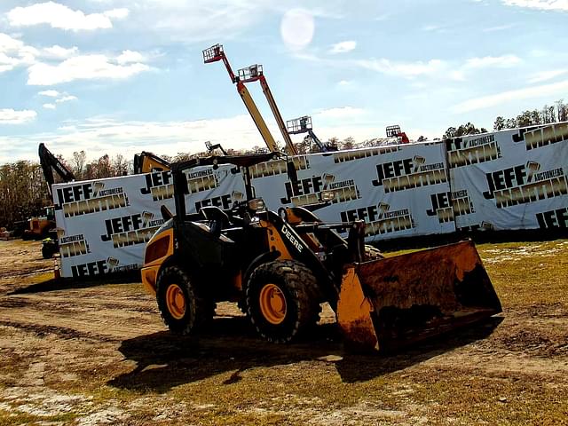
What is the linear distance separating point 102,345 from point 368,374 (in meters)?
4.54

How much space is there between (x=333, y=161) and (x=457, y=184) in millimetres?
3671

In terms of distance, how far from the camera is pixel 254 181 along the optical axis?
19.2 meters

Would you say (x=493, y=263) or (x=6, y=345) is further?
(x=493, y=263)

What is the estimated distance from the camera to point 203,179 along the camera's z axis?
18.9 m

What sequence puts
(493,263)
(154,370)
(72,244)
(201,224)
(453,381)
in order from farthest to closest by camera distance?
(72,244) → (493,263) → (201,224) → (154,370) → (453,381)

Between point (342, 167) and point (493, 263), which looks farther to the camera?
point (342, 167)

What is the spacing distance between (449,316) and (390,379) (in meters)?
1.88

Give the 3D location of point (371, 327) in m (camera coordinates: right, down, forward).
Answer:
(0.90, 1.17, 6.59)

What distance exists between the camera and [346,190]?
1930cm

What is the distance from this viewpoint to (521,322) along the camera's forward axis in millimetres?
7398

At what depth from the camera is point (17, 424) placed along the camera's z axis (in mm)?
5758

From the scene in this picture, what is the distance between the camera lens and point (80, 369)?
25.4ft

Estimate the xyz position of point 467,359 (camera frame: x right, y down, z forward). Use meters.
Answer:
(1.75, 1.40, 6.13)

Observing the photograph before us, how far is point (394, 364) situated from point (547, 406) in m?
1.80

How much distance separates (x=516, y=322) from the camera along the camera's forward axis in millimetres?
7434

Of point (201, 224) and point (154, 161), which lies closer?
point (201, 224)

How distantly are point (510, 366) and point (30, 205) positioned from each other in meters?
61.3

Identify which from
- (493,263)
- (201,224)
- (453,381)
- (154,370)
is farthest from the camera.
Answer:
(493,263)

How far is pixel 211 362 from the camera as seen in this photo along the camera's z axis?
291 inches

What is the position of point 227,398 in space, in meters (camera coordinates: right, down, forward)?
(-0.51, 1.67, 5.82)

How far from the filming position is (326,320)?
8.80 metres

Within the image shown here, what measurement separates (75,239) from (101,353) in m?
10.8
